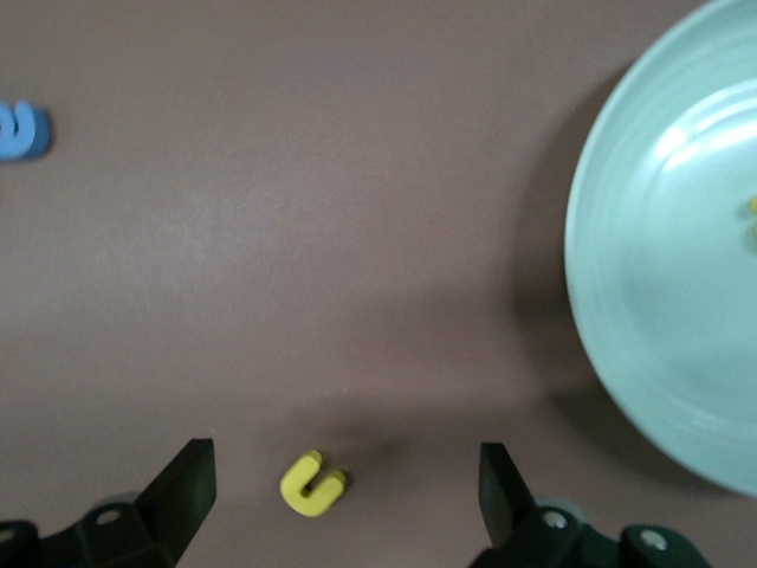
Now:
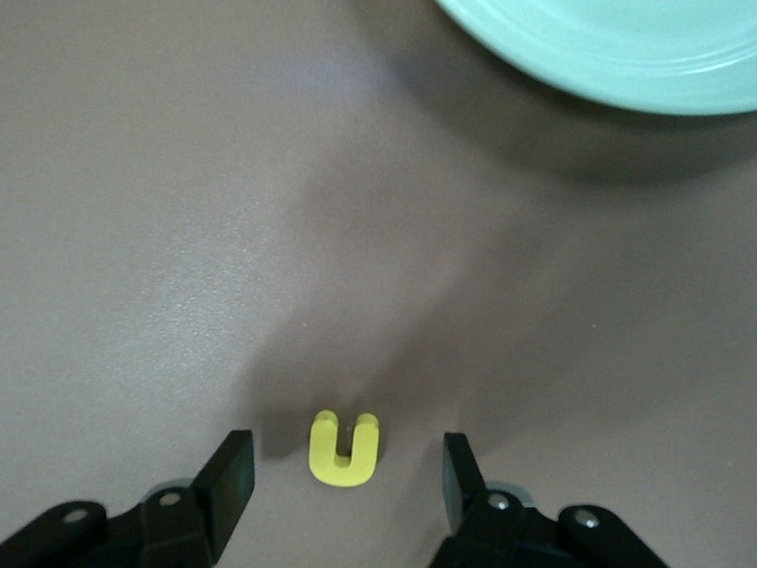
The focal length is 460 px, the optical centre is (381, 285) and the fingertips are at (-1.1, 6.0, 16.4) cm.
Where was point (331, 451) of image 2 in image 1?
[303, 483]
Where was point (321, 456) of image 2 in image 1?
[292, 483]
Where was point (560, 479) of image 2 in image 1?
out of view
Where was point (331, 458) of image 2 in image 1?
[299, 488]
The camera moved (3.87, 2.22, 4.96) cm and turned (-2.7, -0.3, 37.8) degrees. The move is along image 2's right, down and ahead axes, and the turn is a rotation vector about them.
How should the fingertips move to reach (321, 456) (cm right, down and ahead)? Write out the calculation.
In image 1: (292, 483)
Lens distortion: small
Without the rotation = (292, 483) rotated by (2.7, 0.3, -37.8) degrees = (426, 471)
Parallax in x = 426 - 321 = 105 px
Pixels from centre = 426 - 381 = 45 px
Depth = (focal length * move right - pixels from centre * move ahead) / parallax = (460 * 3.87 - 45 * 4.96) / 105 = (1780.2 - 223.2) / 105 = 1557 / 105 = 14.8 cm
Right of the camera = (x - centre x) * depth / focal length = (321 - 381) * 14.8 / 460 = -1.9 cm
Down from the camera = (y - centre y) * depth / focal length = (456 - 285) * 14.8 / 460 = 5.5 cm
Offset = (right, down, depth) - fingertips = (-1.9, 5.5, 14.8) - (-1.1, 6.0, 16.4) = (-0.8, -0.5, -1.6) cm
Between the fingers? yes
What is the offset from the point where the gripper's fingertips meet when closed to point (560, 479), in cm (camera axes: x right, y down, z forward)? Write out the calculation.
In image 1: out of view, so can't triangulate
Depth by eye: about 16.7 cm
Right of the camera = (x - centre x) * depth / focal length = (560 - 381) * 16.7 / 460 = 6.5 cm
Down from the camera = (y - centre y) * depth / focal length = (479 - 285) * 16.7 / 460 = 7.0 cm
Offset = (right, down, depth) - fingertips = (6.5, 7.0, 16.7) - (-1.1, 6.0, 16.4) = (7.6, 1.0, 0.3) cm
Between the fingers? no
